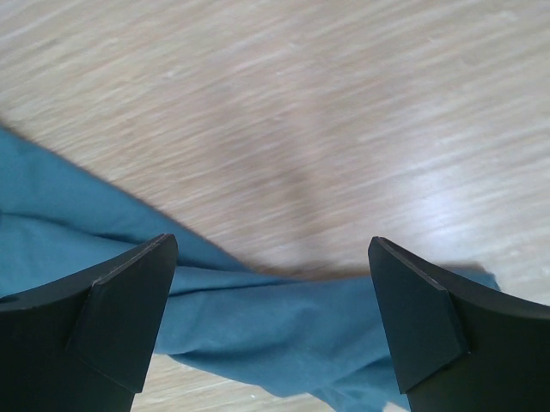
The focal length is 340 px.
Query: What distance lies between the cloth at 287,336 and the tips of the gripper? Roughly is fine.
Result: 12 centimetres
